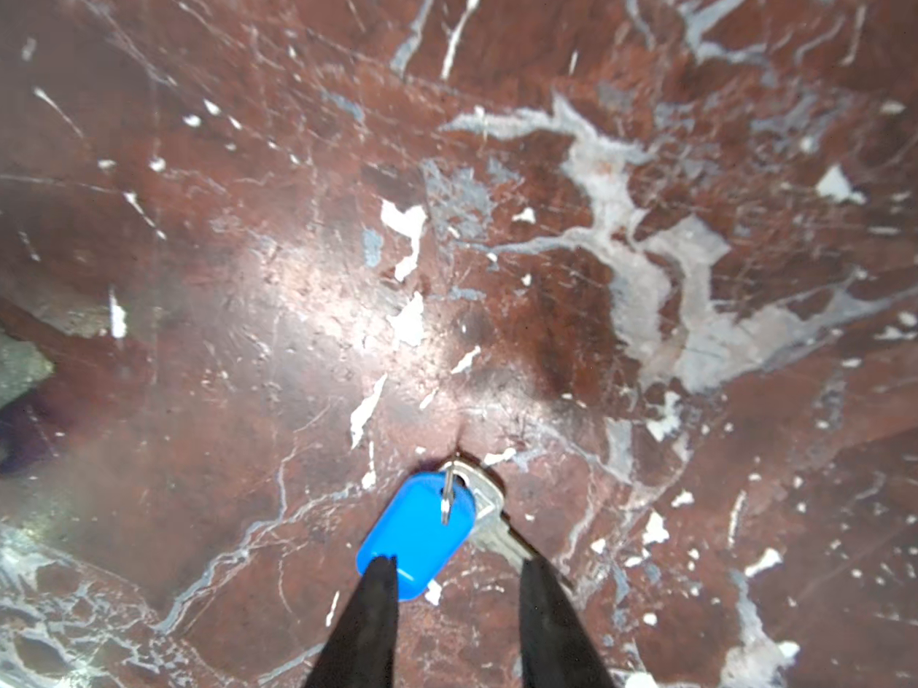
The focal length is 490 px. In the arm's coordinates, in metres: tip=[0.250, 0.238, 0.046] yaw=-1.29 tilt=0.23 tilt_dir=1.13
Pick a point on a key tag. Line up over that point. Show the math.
Key tag: pixel (409, 536)
Where the gripper would land: (482, 454)
Gap right in the picture: about -0.019 m
Gap up in the picture: about -0.022 m
Picture right, in the arm's axes = (cos(yaw), sin(yaw)) = (cos(-1.29), sin(-1.29)) = (0.277, -0.961)
Picture up, in the arm's axes = (-sin(yaw), cos(yaw)) = (0.961, 0.277)
Move = gap right * picture right + gap up * picture up = -0.019 * (0.277, -0.961) + (-0.022) * (0.961, 0.277) = (-0.026, 0.012) m
New position = tip + move = (0.250, 0.238) + (-0.026, 0.012) = (0.224, 0.250) m
Length of the move = sqrt((-0.026)^2 + 0.012^2) = 0.029 m
Lined up already (within 0.02 m)? 0.029 >= 0.02, so no
